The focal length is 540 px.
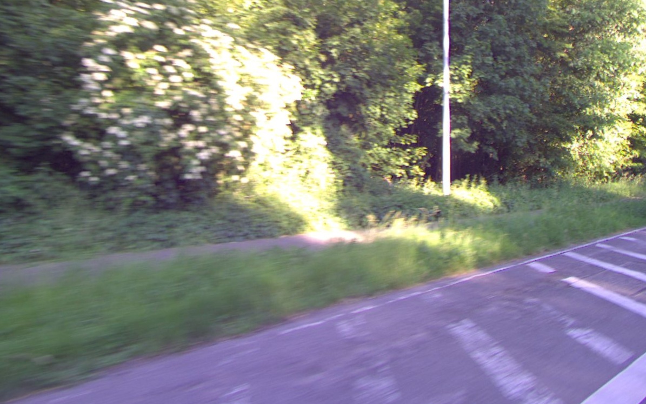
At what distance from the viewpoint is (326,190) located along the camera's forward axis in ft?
45.5

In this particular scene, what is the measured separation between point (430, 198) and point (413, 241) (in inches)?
272

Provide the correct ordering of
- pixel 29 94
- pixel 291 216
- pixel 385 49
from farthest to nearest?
pixel 385 49, pixel 291 216, pixel 29 94

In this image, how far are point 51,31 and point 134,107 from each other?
2202mm

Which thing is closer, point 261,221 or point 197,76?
point 197,76

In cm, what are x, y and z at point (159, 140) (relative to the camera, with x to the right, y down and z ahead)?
(-264, -95, 851)

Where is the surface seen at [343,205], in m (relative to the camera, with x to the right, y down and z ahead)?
(0.45, 0.07, 12.47)

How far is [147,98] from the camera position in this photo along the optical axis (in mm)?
8731

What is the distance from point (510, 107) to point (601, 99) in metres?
9.57

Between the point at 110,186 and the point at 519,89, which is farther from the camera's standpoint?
the point at 519,89

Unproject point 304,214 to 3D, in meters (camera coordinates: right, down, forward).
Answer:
(-0.40, 0.24, 11.10)

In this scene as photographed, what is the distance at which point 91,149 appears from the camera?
844 cm

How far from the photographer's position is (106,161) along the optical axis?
27.6 ft

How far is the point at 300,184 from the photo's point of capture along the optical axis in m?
13.1

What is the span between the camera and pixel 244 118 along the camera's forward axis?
9.59 m

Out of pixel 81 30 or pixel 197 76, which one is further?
pixel 197 76

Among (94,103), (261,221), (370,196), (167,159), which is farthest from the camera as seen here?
(370,196)

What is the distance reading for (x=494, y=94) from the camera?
1919 cm

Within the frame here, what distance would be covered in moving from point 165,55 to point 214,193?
2.87 metres

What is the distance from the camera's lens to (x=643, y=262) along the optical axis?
8115 millimetres

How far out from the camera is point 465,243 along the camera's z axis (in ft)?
26.7

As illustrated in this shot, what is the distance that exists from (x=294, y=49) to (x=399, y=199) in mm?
4428

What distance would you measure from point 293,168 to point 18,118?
6.47 m
